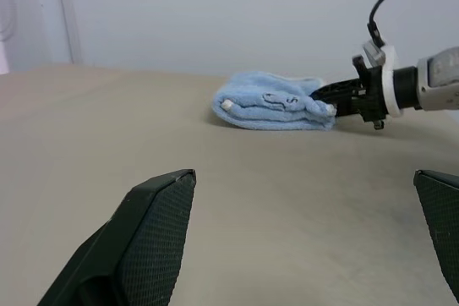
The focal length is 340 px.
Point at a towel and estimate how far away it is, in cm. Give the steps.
Location: (256, 101)
Edge pixels: (213, 101), (320, 101)
Span in the image = 320 − 213 = 107 px
Physical span ≈ 13.4 cm
Distance from the camera = focal length × physical span / span in the image = 340 × 13.4 / 107 = 42.6 cm
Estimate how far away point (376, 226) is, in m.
0.250
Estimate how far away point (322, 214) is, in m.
0.256
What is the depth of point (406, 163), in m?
0.352
